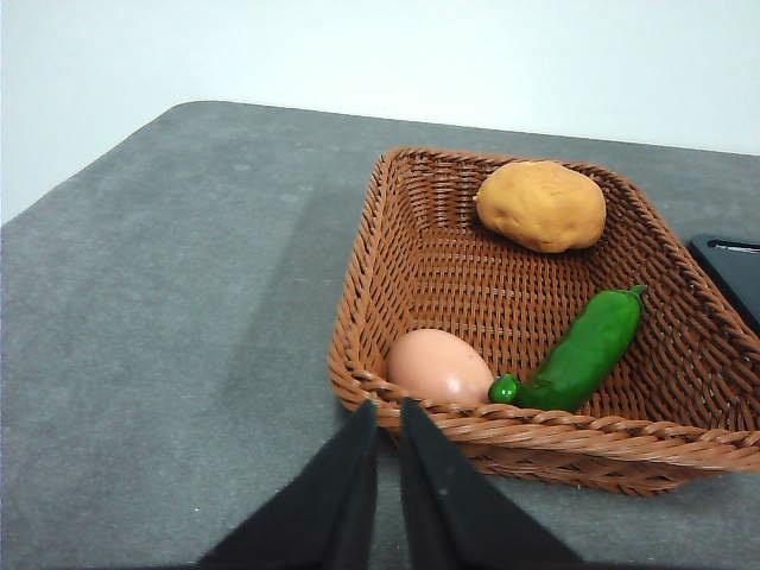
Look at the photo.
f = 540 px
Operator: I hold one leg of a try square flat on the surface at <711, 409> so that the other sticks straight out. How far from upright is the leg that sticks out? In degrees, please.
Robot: 66°
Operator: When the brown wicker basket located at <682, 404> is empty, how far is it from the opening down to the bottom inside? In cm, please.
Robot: 5cm
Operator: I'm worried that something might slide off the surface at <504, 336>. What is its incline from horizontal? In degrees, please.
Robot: 0°
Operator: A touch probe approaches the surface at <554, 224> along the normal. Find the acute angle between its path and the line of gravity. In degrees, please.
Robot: 89°
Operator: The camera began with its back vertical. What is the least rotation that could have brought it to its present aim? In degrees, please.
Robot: 33°
